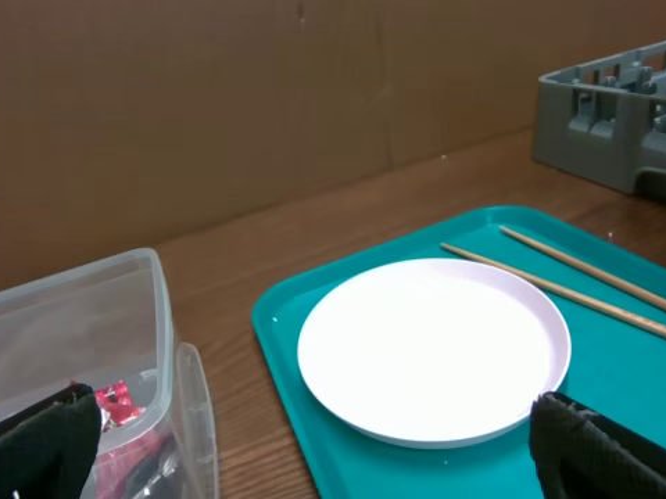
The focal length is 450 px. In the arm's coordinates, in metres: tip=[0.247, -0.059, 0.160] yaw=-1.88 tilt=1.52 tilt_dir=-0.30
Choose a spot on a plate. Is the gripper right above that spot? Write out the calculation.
Plate: at (434, 347)
Going straight down, the gripper lands: below the image
Error right in the image: about 0.059 m
Error up in the image: about 0.188 m
Image right, in the arm's axes = (cos(yaw), sin(yaw)) = (cos(-1.88), sin(-1.88)) = (-0.304, -0.953)
Image up, in the arm's axes = (-sin(yaw), cos(yaw)) = (0.953, -0.304)
Move = error right * image right + error up * image up = 0.059 * (-0.304, -0.953) + 0.188 * (0.953, -0.304) = (0.161, -0.113) m
New position = tip + move = (0.247, -0.059) + (0.161, -0.113) = (0.408, -0.172) m
Length of the move = sqrt(0.161^2 + (-0.113)^2) = 0.197 m
Lined up (within 0.02 m)? 0.197 >= 0.02, so no
